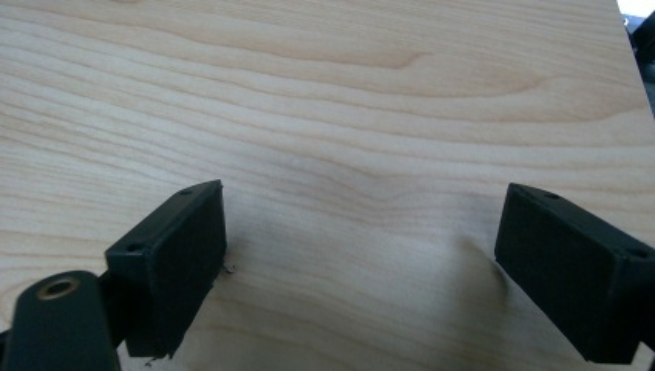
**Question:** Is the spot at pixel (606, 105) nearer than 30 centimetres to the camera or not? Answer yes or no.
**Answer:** Yes

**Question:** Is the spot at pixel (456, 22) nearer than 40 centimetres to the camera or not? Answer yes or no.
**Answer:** Yes

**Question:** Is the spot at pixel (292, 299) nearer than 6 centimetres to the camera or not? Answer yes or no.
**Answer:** No

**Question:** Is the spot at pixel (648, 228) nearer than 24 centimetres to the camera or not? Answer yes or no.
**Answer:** Yes

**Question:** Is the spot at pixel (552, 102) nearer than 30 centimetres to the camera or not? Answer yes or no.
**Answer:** Yes

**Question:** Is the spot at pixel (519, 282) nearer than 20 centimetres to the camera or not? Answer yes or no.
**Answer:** Yes

